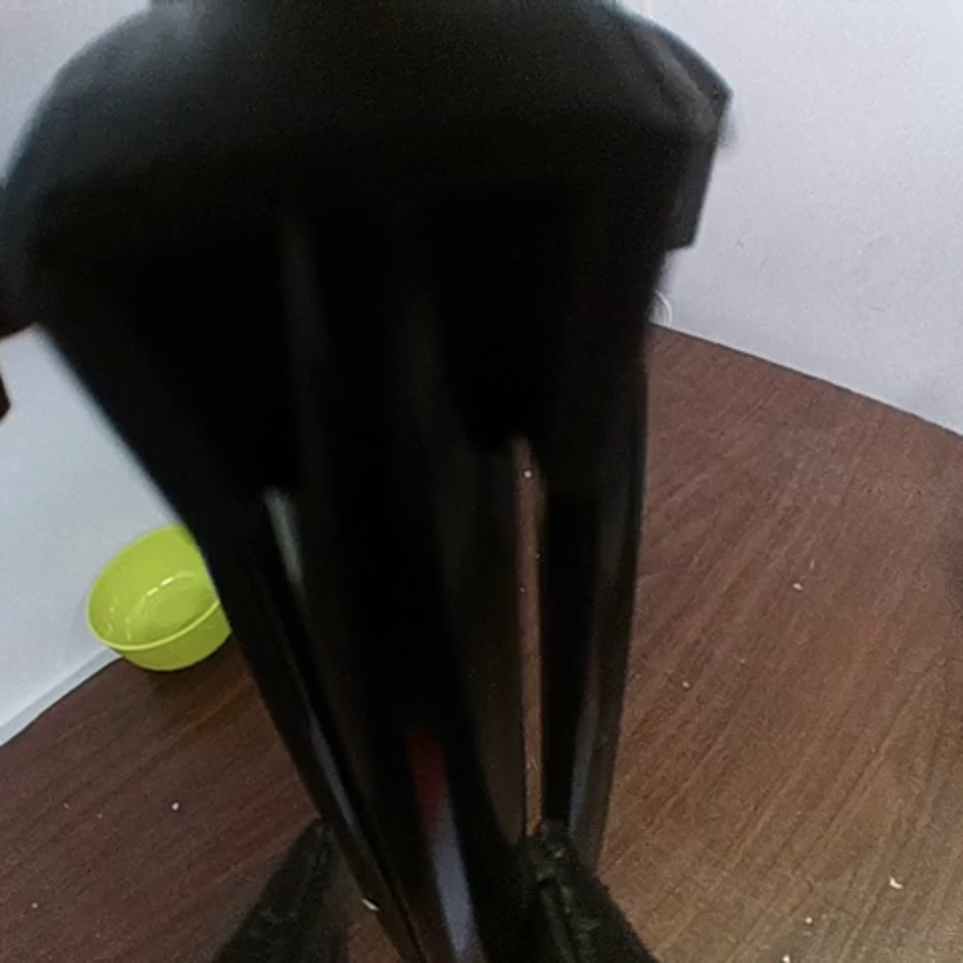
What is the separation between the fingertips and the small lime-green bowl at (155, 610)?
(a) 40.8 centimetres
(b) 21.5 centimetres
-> a
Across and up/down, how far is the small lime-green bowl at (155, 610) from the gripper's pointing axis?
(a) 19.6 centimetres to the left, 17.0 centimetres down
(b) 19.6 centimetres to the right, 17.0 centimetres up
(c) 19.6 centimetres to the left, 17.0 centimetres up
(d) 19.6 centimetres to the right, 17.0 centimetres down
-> a
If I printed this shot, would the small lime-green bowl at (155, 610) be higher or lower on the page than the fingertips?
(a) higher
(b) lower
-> a
